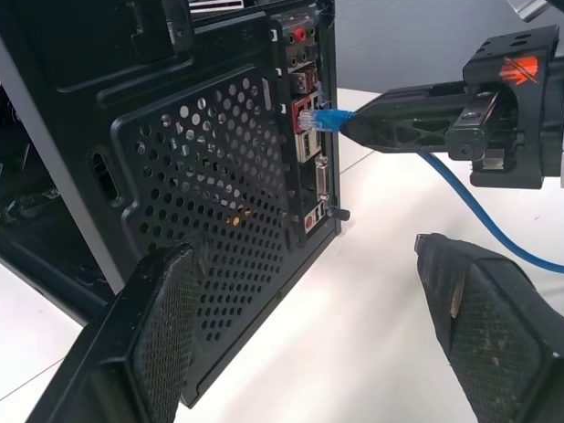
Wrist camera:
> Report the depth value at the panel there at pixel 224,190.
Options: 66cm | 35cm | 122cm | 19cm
19cm
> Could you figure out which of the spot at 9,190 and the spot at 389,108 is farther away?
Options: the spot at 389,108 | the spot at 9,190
the spot at 9,190
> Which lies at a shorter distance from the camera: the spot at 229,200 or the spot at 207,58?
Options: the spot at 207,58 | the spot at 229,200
the spot at 207,58
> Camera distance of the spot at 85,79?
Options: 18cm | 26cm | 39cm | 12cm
12cm
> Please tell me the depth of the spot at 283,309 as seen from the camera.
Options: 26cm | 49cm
26cm
